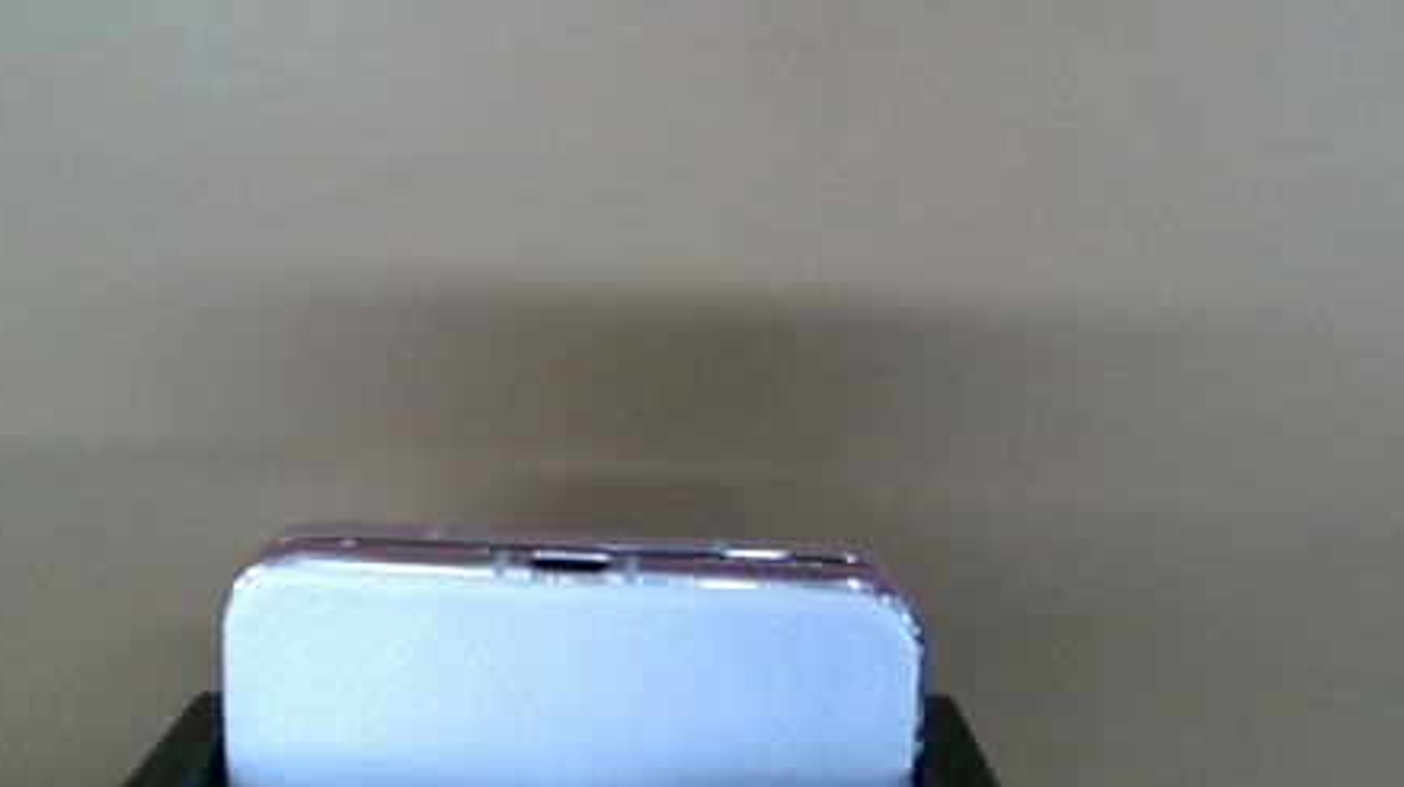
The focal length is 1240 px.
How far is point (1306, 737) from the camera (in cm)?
24.3
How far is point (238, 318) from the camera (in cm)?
21.5
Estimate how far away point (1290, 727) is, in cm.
24.2
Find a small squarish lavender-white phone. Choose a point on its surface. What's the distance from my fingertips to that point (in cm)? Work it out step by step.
Where the fingertips would meet: pixel (575, 738), depth ≈ 16.4 cm
Small squarish lavender-white phone: pixel (554, 782), depth ≈ 13.1 cm
Ahead = object depth - fingertip depth = 13.1 - 16.4 = -3.3 cm
Right of the fingertips ≈ 0.0 cm
Down from the fingertips ≈ -0.8 cm
Distance = sqrt(ahead^2 + right^2 + down^2) = sqrt((-3.3)^2 + 0.0^2 + (-0.8)^2) = 3.4 cm
